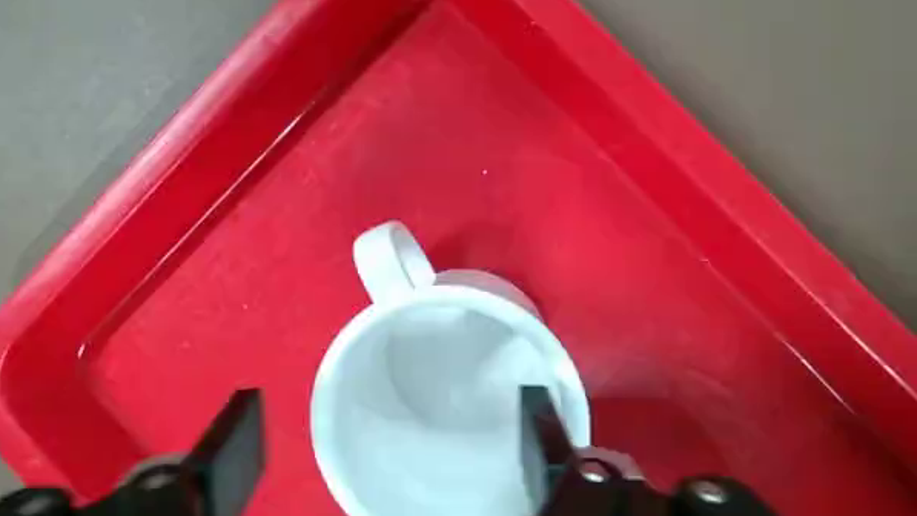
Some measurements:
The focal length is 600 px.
The depth of the red tray at pixel column 212, row 224 is 24.0 centimeters.
For alignment with the white cup at pixel column 449, row 415, the direction of travel is right.
The approach-axis offset between the TCP and the white cup at pixel column 449, row 415 is 4.2 centimeters.
The off-center distance of the red tray at pixel column 212, row 224 from the gripper centerline is 7.9 centimeters to the left.
